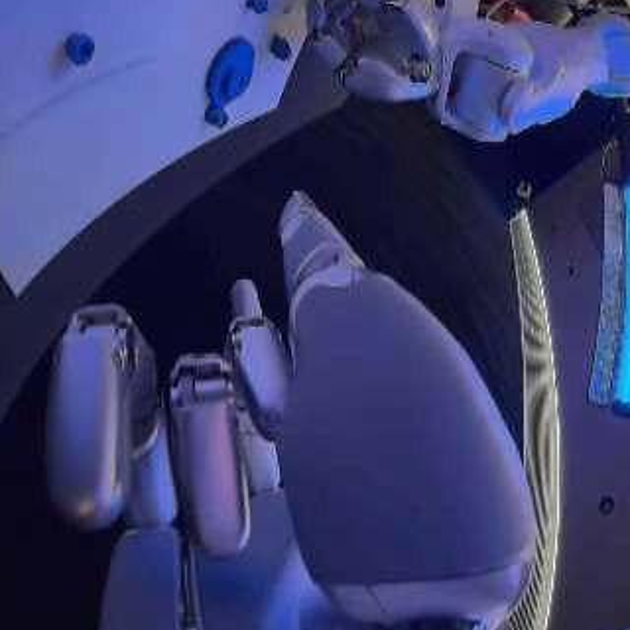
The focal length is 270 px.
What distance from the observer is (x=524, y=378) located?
1.377 m

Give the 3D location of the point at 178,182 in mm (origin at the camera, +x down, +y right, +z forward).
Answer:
(-133, -170, 292)

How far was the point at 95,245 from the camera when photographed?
21.0cm

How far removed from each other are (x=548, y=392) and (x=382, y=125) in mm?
1640

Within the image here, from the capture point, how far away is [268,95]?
327 mm

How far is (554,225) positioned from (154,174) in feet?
9.796

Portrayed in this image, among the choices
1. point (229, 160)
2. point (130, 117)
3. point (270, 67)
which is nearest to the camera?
point (130, 117)

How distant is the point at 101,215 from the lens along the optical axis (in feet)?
0.651

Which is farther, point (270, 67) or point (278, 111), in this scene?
point (278, 111)

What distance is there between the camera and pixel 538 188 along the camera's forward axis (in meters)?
2.222

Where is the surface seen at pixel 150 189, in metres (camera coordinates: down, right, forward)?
(-0.113, -0.183, 0.252)

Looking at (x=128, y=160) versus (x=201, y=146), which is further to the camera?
(x=201, y=146)

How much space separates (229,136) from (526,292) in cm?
236.8

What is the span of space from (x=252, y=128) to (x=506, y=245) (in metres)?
2.612

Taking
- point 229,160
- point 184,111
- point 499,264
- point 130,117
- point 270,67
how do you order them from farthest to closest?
point 499,264 > point 229,160 > point 270,67 > point 184,111 > point 130,117

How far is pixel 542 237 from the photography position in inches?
76.50

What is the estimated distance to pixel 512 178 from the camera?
236.2 centimetres

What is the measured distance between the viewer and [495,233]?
1984 millimetres

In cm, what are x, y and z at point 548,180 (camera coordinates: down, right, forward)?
(-122.9, 255.1, 210.6)

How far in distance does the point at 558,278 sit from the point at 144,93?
8.184ft

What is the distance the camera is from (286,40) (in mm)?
247

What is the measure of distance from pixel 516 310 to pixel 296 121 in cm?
201.0

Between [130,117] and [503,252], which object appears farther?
[503,252]
